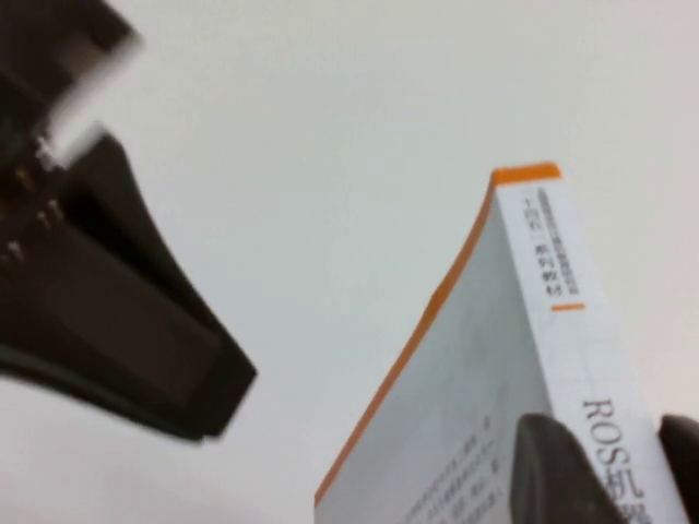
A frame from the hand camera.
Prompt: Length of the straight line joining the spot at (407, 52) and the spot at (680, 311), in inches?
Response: 9.4

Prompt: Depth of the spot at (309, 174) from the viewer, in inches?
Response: 16.9

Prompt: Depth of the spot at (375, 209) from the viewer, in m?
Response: 0.422

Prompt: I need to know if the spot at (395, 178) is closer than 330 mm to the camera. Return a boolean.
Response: false

